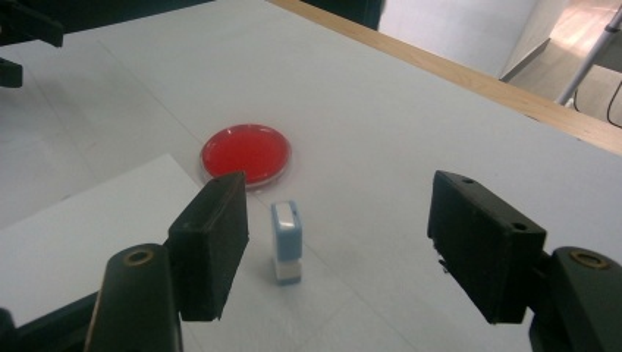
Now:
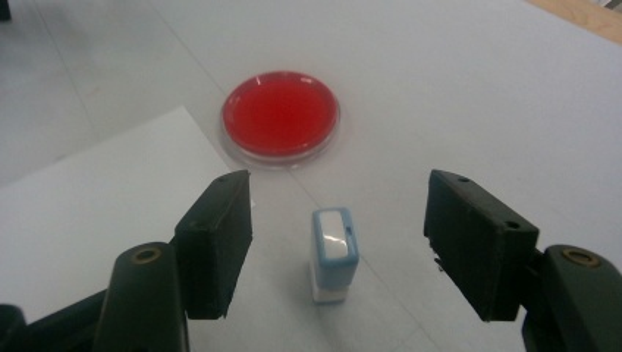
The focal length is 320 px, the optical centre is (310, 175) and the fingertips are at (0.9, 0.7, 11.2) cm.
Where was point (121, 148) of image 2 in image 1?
[117, 187]
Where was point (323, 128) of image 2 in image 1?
[279, 162]
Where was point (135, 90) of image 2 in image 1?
[127, 143]
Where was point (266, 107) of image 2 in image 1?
[235, 150]
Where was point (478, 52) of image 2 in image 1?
[393, 104]
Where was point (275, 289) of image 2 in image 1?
[247, 275]
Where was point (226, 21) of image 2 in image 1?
[200, 89]
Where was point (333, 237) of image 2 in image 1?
[285, 222]
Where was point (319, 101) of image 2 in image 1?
[275, 144]
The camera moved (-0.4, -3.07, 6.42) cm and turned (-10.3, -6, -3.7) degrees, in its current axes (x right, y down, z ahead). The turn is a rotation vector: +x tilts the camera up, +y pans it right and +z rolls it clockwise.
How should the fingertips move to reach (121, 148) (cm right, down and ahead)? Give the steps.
Same point in image 1: (117, 187)
Lens distortion: small
With the camera's turn undone = (117, 187) rotated by (10.3, 6, 3.7) degrees = (160, 119)
Shift in x = 160 − 121 = 39 px
Pixels from centre = 160 − 310 = -150 px
Depth = (focal length × move right − pixels from centre × move ahead) / shift = (320 × (-0.4) − (-150) × 6.42) / 39 = (-128 − (-963)) / 39 = 835 / 39 = 21.4 cm
Right of the camera ≈ -12.8 cm
Down from the camera ≈ -1.8 cm
Offset = (right, down, depth) − fingertips = (-12.8, -1.8, 21.4) − (0.9, 0.7, 11.2) = (-13.7, -2.5, 10.2) cm
Between the fingers? no
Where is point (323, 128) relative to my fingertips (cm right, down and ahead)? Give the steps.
Same point in image 1: (279, 162)
Lens distortion: small
With the camera's turn undone = (279, 162) rotated by (10.3, 6, 3.7) degrees = (315, 103)
Shift in y = 103 − 128 = -25 px
Pixels from centre = 103 − 175 = -72 px
Depth = (focal length × move down − pixels from centre × move ahead) / shift = (320 × (-3.07) − (-72) × 6.42) / (-25) = (-982.4 − (-462.24)) / (-25) = -520.16 / (-25) = 20.8 cm
Right of the camera = (x − centre x) × depth / focal length = (323 − 310) × 20.8 / 320 = 0.8 cm
Down from the camera = (y − centre y) × depth / focal length = (128 − 175) × 20.8 / 320 = -3.1 cm
Offset = (right, down, depth) − fingertips = (0.8, -3.1, 20.8) − (0.9, 0.7, 11.2) = (-0.1, -3.8, 9.6) cm
Between the fingers? no
